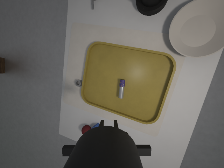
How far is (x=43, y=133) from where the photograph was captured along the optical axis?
71.61 inches

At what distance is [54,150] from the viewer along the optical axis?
5.890 ft

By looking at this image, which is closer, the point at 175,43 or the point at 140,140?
the point at 175,43

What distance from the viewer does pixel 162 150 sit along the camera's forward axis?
35.7 cm

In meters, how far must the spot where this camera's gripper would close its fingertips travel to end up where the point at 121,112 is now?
0.211

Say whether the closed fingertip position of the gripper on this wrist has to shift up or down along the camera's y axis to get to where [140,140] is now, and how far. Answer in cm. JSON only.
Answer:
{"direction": "down", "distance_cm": 13.9}

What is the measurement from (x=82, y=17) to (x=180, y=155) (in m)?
0.591

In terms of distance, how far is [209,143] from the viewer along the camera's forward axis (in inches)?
42.15

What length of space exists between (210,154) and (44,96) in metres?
2.305

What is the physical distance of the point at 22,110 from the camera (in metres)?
1.902

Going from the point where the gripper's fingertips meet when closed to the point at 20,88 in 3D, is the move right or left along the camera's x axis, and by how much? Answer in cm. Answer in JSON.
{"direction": "left", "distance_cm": 163.1}

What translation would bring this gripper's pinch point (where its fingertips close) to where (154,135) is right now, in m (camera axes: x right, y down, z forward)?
(0.152, 0.110, 0.183)

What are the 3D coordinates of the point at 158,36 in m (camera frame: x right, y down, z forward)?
(0.141, -0.145, 0.309)

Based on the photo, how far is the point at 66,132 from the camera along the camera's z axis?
47.9 cm

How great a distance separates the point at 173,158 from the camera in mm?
349

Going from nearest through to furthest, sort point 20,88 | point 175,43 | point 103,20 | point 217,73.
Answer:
1. point 175,43
2. point 103,20
3. point 217,73
4. point 20,88

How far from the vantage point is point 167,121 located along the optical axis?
0.338m

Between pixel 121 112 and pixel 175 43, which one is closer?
pixel 175 43

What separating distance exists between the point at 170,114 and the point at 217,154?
4.376 ft

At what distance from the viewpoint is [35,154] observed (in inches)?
77.41

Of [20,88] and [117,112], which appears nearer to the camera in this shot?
[117,112]

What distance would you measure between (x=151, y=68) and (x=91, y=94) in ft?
0.789

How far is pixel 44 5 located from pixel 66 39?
157.3 cm

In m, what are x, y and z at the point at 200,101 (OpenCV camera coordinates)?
(0.264, 0.054, 0.302)

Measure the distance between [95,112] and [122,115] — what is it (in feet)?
0.383

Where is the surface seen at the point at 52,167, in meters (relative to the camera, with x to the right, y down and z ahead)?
(-1.100, 1.539, 1.875)

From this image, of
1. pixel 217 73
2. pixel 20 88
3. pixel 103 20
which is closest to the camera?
pixel 103 20
